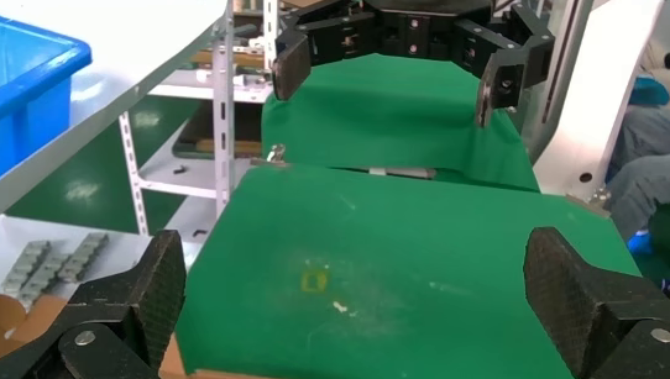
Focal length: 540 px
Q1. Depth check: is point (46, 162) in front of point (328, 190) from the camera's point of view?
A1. yes

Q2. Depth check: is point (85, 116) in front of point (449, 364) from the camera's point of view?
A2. yes

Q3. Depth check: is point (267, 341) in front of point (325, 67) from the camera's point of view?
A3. yes

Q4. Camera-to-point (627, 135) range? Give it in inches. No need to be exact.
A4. It's about 81in away.

